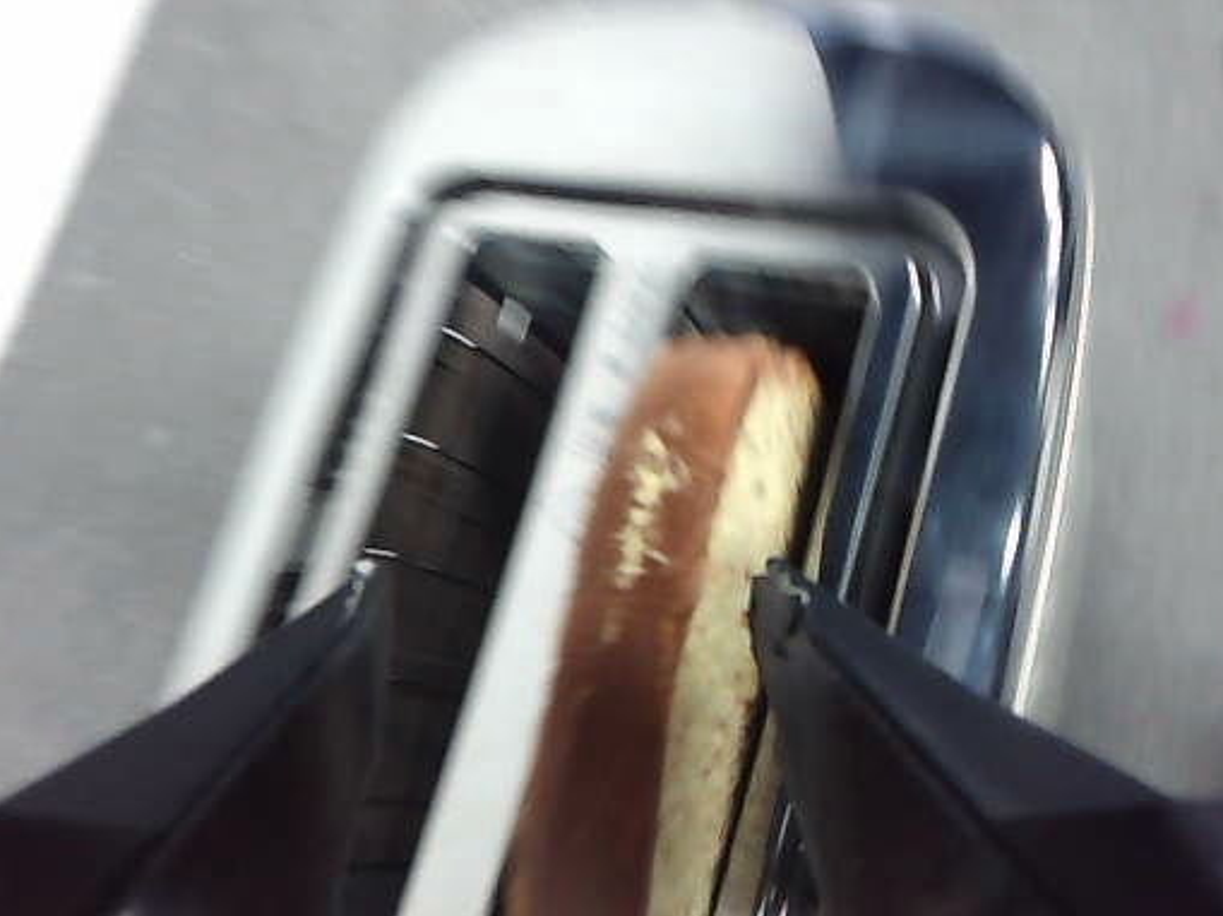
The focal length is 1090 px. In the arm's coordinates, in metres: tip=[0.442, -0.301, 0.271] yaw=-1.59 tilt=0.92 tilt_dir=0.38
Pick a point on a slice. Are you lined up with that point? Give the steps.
Slice: pixel (666, 619)
Spot straight below the gripper: (652, 639)
Offset right in the image ≈ 0.002 m
Offset up in the image ≈ 0.003 m
Image right, in the arm's axes = (cos(yaw), sin(yaw)) = (cos(-1.59), sin(-1.59)) = (-0.019, -1.000)
Image up, in the arm's axes = (-sin(yaw), cos(yaw)) = (1.000, -0.019)
Move = offset right × image right + offset up × image up = 0.002 × (-0.019, -1.000) + 0.003 × (1.000, -0.019) = (0.003, -0.002) m
New position = tip + move = (0.442, -0.301) + (0.003, -0.002) = (0.445, -0.303) m
Length of the move = √(0.003² + (-0.002)²) = 0.004 m
Lined up (within 0.02 m)? 0.004 < 0.02, so yes
